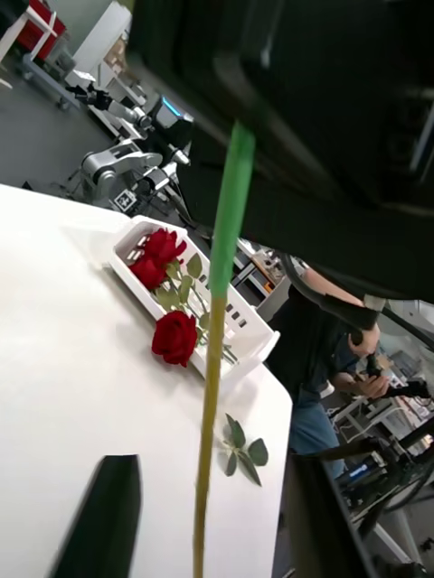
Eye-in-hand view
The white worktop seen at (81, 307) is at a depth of 21.5 inches.
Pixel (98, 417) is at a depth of 16.1 inches.
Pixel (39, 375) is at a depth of 15.4 inches.
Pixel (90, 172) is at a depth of 77.4 inches.
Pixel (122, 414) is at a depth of 17.4 inches.
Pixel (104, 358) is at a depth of 19.6 inches.
